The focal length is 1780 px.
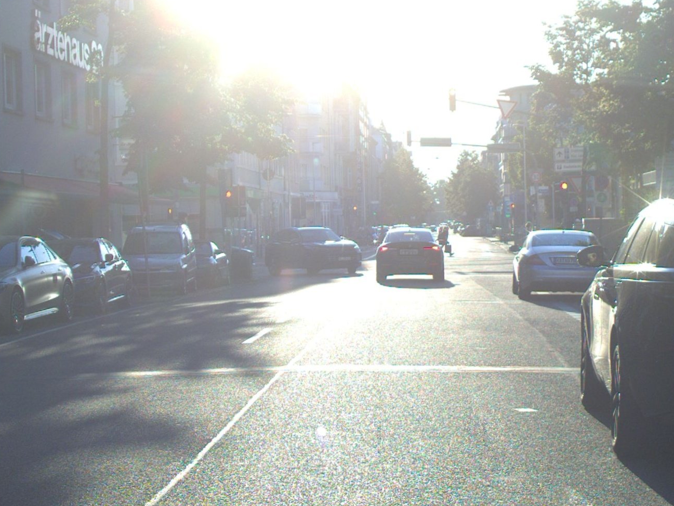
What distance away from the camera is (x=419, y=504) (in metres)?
9.73

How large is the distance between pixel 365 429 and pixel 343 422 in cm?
53

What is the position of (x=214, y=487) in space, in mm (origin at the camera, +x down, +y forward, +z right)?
(1336, 10224, -702)

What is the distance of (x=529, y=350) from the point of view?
20.6 meters

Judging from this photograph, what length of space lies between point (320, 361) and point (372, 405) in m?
4.56

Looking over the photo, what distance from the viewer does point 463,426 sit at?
13.2m

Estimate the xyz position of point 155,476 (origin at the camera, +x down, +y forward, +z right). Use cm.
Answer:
(134, 1081, -110)

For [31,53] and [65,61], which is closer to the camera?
[31,53]

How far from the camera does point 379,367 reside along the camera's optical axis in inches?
721

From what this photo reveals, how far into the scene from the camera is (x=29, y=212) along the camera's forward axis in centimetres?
4484

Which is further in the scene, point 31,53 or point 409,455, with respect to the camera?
point 31,53

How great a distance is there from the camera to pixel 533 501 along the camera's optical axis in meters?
9.84

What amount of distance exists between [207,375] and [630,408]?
7.23 m

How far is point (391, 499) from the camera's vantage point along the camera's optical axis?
984 cm

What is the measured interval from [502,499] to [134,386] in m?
7.64

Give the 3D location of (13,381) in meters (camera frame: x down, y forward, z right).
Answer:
(1.29, 17.96, -3.26)

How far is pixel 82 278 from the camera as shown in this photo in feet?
99.6

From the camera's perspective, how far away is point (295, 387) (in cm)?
1602

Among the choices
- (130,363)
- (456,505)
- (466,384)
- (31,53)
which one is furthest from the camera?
(31,53)

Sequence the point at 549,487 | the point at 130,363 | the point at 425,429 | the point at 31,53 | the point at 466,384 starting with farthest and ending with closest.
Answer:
the point at 31,53 > the point at 130,363 > the point at 466,384 > the point at 425,429 > the point at 549,487

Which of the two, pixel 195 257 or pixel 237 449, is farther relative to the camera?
pixel 195 257

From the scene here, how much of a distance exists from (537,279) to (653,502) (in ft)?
86.0

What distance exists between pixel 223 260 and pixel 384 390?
3258cm
